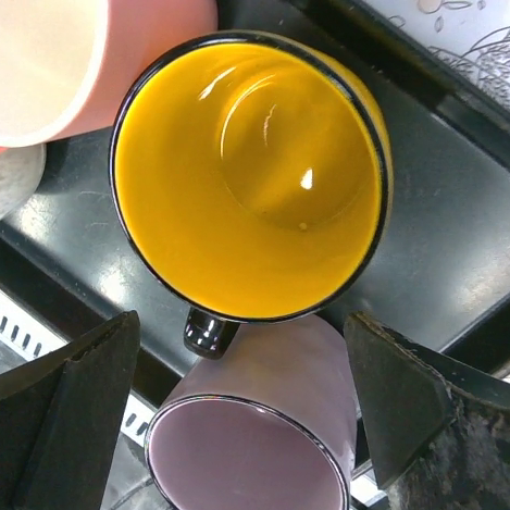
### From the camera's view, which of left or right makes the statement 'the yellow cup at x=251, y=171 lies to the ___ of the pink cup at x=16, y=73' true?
right

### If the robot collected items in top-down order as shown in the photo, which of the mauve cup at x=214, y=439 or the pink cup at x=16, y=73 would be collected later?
the mauve cup

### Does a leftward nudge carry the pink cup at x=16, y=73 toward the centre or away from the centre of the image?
away from the centre

